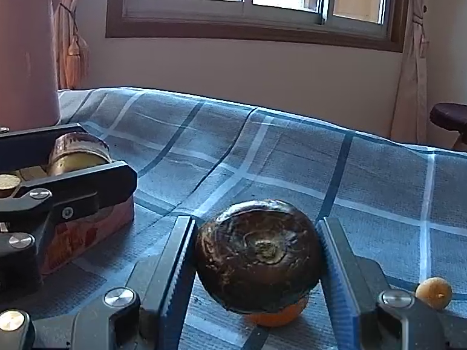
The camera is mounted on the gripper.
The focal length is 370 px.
The dark brown fruit at pixel (x=257, y=252) width? Roughly is fine.

Something like 4 centimeters.

Calculate the distance from the kettle at pixel (x=13, y=89) to the dark brown fruit at pixel (x=257, y=252). Roughly is fine.

I get 48 centimeters.

